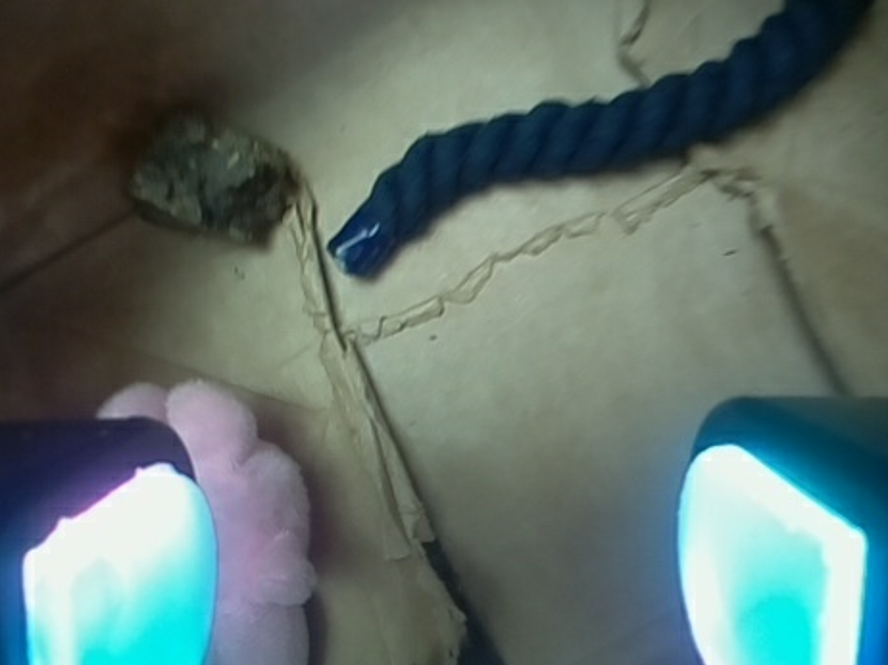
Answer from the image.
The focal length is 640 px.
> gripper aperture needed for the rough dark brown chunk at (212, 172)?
approx. 2.6 cm
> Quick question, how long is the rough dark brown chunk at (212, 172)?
approx. 3.8 cm
